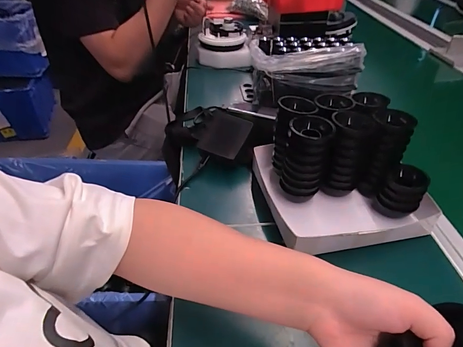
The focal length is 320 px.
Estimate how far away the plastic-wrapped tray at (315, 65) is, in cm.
63.0
